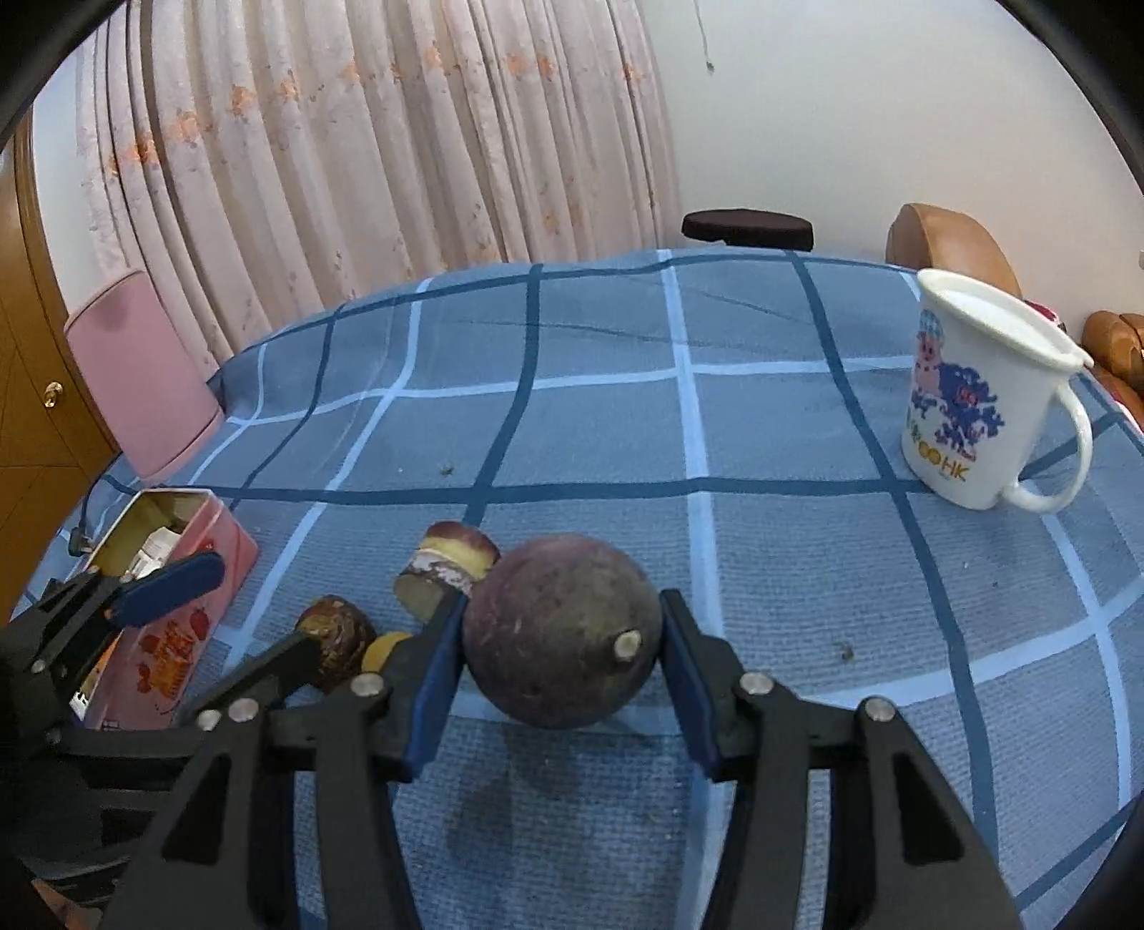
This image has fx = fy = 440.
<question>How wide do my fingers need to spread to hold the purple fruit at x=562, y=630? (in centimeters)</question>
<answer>4.7 cm</answer>
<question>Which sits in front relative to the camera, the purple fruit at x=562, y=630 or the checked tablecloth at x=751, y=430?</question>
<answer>The purple fruit</answer>
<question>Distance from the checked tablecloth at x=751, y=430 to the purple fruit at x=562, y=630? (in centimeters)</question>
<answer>17.1 cm</answer>
